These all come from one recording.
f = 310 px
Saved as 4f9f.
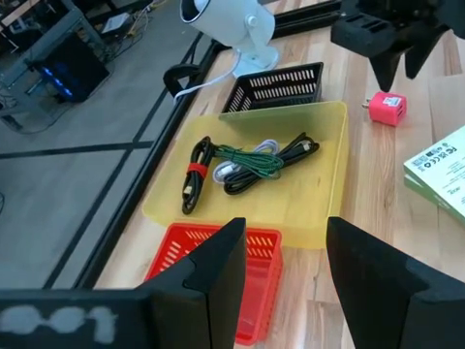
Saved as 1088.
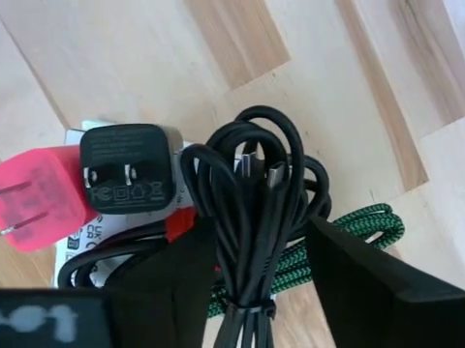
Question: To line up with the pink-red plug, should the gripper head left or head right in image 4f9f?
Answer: right

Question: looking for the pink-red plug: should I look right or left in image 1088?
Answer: left

